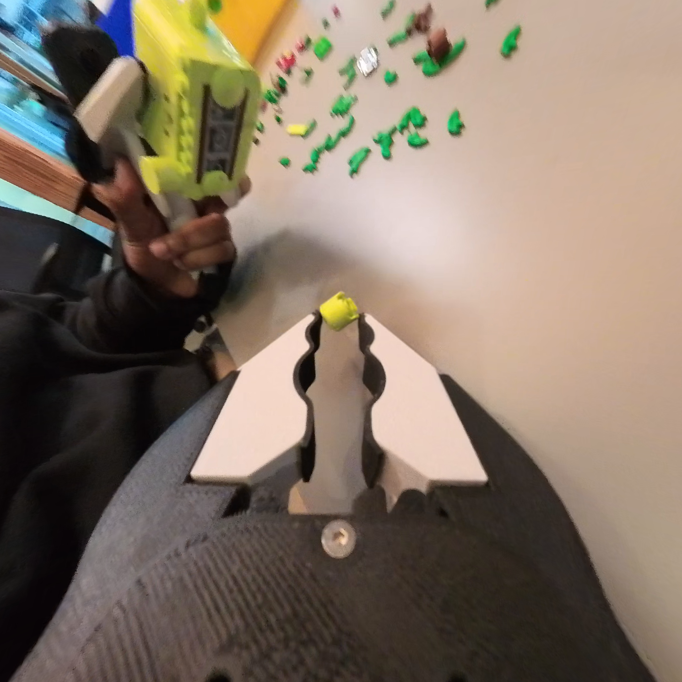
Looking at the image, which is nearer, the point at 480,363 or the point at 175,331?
the point at 480,363

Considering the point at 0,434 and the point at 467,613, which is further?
the point at 0,434

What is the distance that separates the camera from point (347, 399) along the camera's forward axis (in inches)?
6.49

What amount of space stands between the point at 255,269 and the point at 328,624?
26.2cm

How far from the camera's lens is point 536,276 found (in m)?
0.12

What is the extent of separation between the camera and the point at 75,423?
206 mm

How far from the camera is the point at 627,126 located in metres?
0.12

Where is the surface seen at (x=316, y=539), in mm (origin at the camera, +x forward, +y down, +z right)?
(50, 35, -4)

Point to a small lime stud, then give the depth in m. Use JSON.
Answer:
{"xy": [338, 309], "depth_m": 0.134}

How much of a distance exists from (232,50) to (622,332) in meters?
0.19

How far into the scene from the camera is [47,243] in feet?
3.65

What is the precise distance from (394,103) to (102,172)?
0.692ft

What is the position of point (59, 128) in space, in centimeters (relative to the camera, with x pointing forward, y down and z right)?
(360.0, -267.9, -353.7)

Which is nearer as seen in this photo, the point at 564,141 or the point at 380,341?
the point at 380,341

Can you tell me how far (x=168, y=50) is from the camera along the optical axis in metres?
0.11

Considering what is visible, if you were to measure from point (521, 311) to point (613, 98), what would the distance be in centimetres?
10.3

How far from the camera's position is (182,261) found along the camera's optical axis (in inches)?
8.96

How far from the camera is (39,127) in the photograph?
12.272 feet
